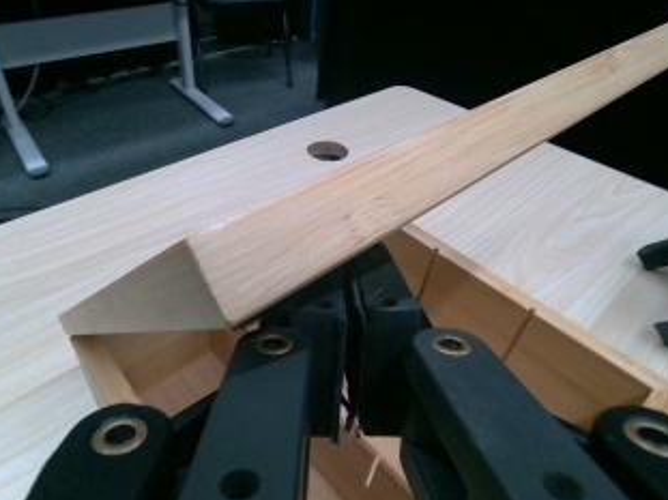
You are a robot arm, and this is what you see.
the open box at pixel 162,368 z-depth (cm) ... 29.0
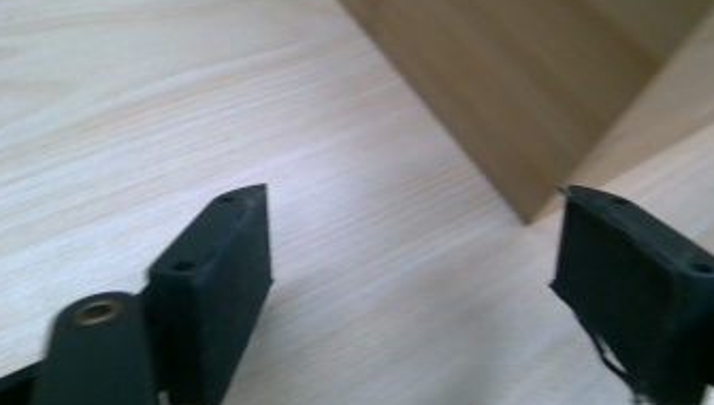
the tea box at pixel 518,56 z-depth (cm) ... 11.0
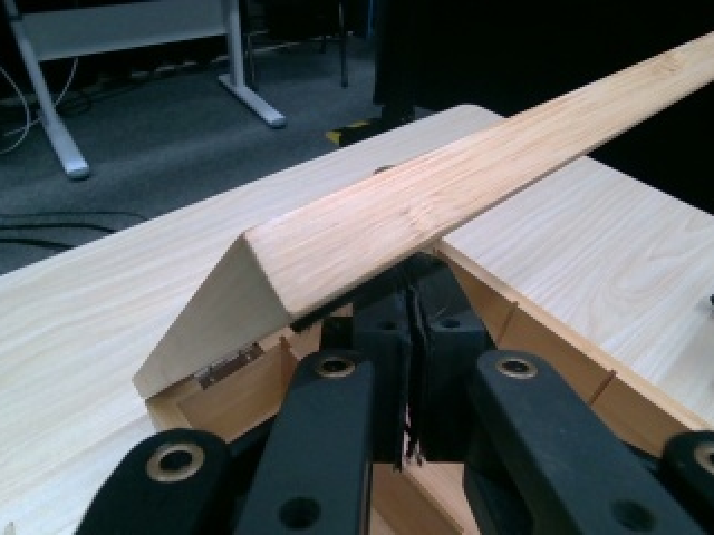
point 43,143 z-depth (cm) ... 173.0
